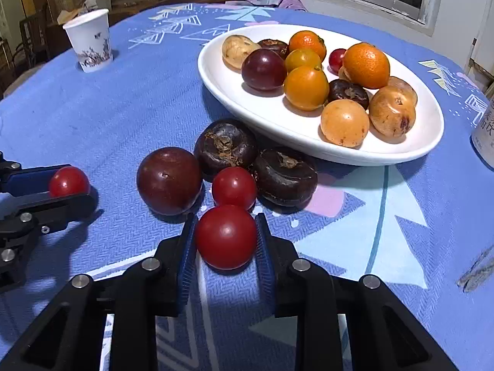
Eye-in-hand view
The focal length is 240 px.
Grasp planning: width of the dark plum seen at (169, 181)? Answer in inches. 1.5
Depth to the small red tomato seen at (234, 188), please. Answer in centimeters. 12.8
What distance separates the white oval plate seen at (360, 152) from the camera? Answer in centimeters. 12.1
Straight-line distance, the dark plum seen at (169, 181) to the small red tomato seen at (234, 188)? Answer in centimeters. 3.5
